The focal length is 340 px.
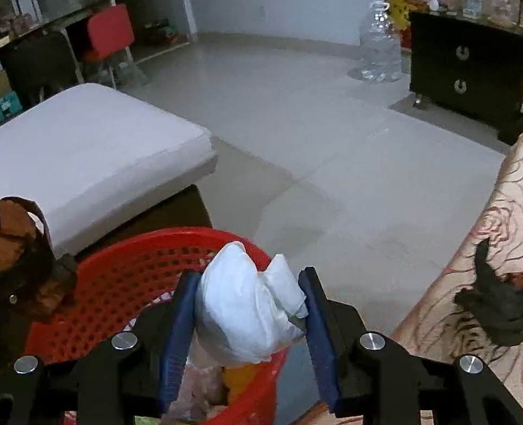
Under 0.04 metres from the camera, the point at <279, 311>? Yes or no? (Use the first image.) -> No.
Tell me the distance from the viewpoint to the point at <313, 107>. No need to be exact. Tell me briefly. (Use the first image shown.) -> About 1.50 metres.
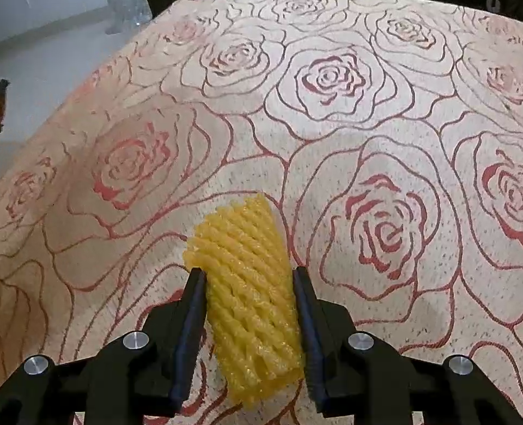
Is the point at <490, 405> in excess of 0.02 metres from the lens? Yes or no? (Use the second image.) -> Yes.
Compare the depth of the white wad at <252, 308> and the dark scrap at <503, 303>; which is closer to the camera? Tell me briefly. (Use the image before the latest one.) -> The white wad, I think.
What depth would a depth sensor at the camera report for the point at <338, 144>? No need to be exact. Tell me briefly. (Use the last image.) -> The depth is 0.20 metres.
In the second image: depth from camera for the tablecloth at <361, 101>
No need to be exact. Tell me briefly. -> About 0.23 metres.
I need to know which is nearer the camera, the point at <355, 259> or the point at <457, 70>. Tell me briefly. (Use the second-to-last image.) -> the point at <355, 259>
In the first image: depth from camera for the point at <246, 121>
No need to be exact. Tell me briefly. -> Estimated at 1.51 metres.
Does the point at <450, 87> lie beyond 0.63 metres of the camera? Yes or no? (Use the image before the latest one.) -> Yes.
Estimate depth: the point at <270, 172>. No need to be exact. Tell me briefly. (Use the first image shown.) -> 1.16 metres or so.
